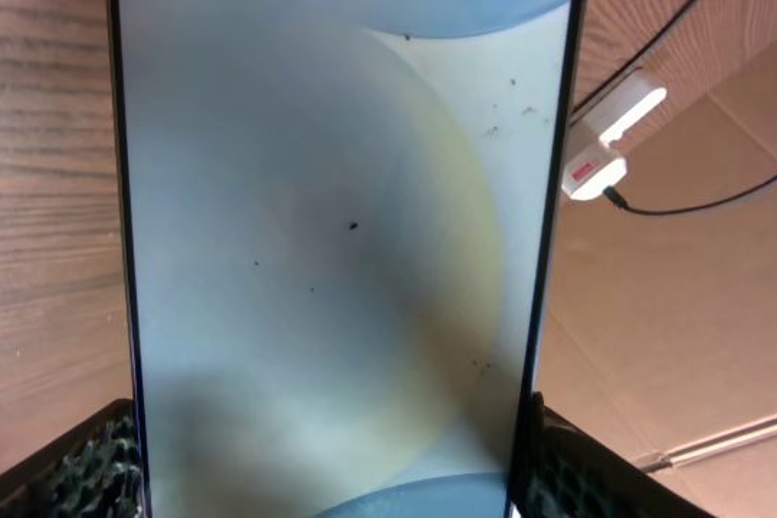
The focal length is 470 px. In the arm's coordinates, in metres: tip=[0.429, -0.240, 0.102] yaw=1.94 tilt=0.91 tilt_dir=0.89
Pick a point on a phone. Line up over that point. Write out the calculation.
Phone: pixel (341, 127)
Going straight down, the gripper lands at: (333, 425)
Gap right in the picture: about 0.025 m
Gap up in the picture: about 0.039 m
Picture right, in the arm's axes = (cos(yaw), sin(yaw)) = (cos(1.94), sin(1.94)) = (-0.361, 0.933)
Picture up, in the arm's axes = (-sin(yaw), cos(yaw)) = (-0.933, -0.361)
Move = gap right * picture right + gap up * picture up = 0.025 * (-0.361, 0.933) + 0.039 * (-0.933, -0.361) = (-0.045, 0.009) m
Target = tip + move = (0.429, -0.240) + (-0.045, 0.009) = (0.384, -0.231) m
Length of the move = sqrt((-0.045)^2 + 0.009^2) = 0.046 m
Lined up before the move (within 0.02 m)? 0.046 >= 0.02, so no
